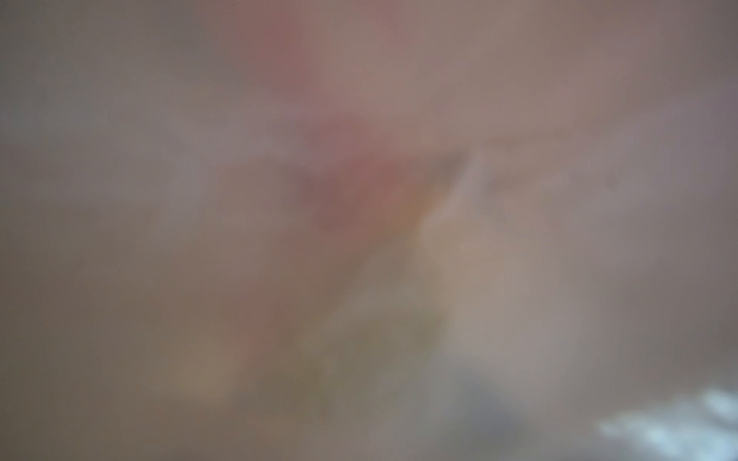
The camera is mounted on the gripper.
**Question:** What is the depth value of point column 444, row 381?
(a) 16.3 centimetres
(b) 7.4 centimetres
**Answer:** (a) 16.3 centimetres

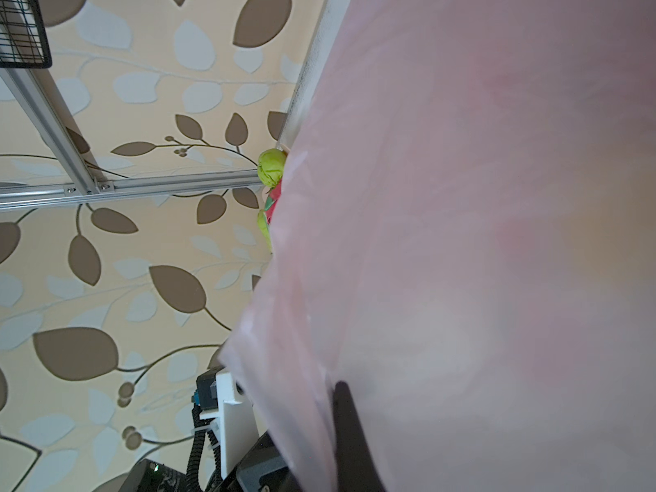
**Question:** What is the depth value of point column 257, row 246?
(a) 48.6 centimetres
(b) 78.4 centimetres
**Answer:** (b) 78.4 centimetres

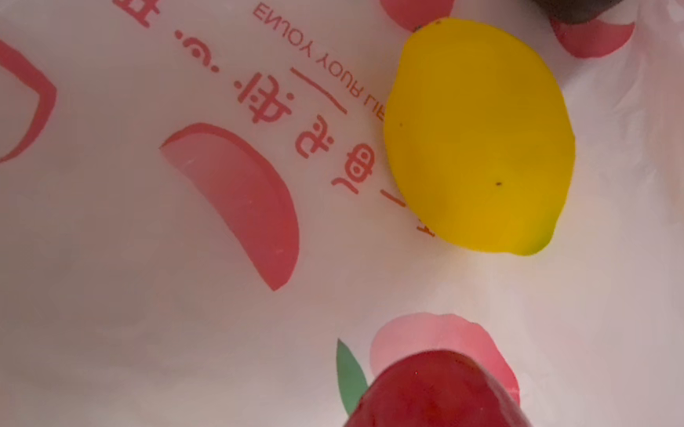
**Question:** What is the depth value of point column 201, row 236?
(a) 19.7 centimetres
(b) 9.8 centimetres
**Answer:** (a) 19.7 centimetres

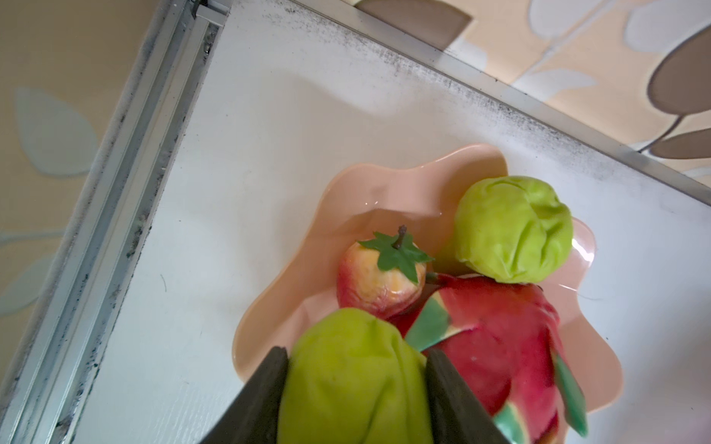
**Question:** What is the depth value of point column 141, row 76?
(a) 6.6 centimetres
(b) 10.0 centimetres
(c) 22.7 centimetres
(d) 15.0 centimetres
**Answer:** (c) 22.7 centimetres

